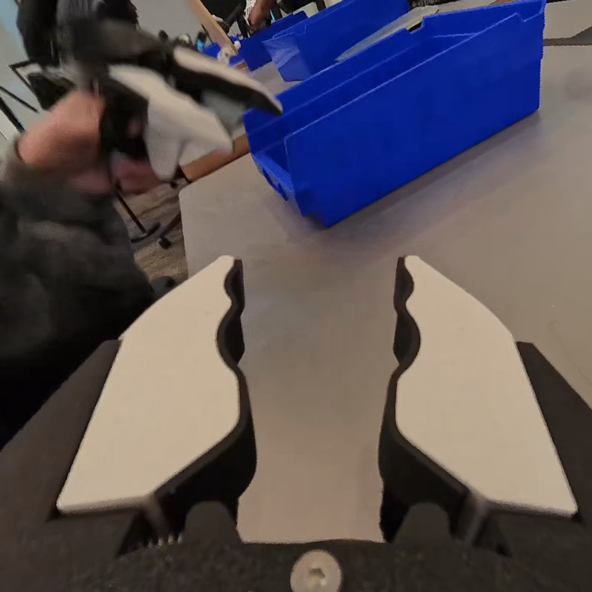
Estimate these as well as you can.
### I want the depth gap: how far behind the spot at pixel (272, 448) is the spot at pixel (334, 250)? Answer in a sentence.
How much farther the spot at pixel (334, 250) is than the spot at pixel (272, 448) from the camera: 14.0cm.

### What is the depth value of the spot at pixel (458, 358)? Answer in a sentence.
Along the camera's viewing axis, the spot at pixel (458, 358) is 8.5cm out.

### I need to know which is nearer the camera, the spot at pixel (160, 159) or the spot at pixel (470, 477). Answer in a sentence.
Measured from the camera, the closer of the spot at pixel (160, 159) and the spot at pixel (470, 477) is the spot at pixel (470, 477).

### Which is at less depth: the spot at pixel (548, 398) or the spot at pixel (483, 85)? Answer in a sentence.
In the depth comparison of the spot at pixel (548, 398) and the spot at pixel (483, 85), the closer one is the spot at pixel (548, 398).

### what is distance between the spot at pixel (548, 398) and the spot at pixel (470, 477)
Answer in a sentence.
Going straight from the spot at pixel (548, 398) to the spot at pixel (470, 477) covers 2.6cm.

